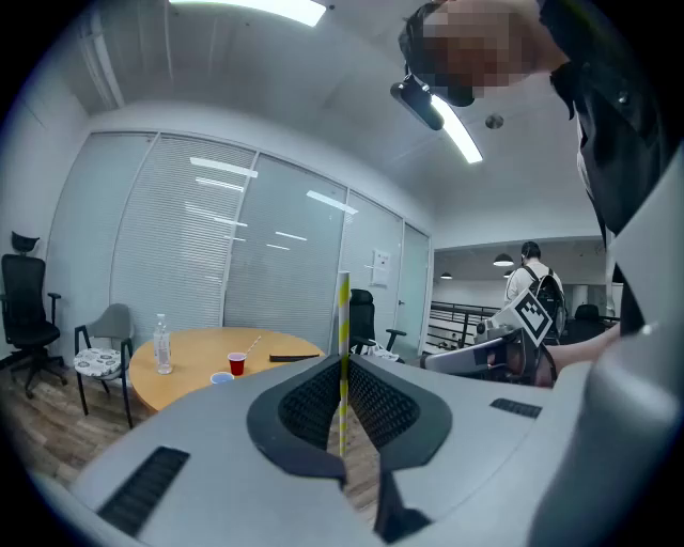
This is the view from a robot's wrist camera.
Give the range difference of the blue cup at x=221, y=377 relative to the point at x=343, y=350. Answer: ~30 centimeters.
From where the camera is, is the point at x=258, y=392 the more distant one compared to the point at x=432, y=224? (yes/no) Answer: No.
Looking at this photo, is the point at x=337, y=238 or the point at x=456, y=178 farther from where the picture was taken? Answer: The point at x=456, y=178.
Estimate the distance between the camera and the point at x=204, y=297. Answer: ~110 centimeters.
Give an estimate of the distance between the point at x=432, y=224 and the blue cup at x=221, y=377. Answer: ~363 centimeters.
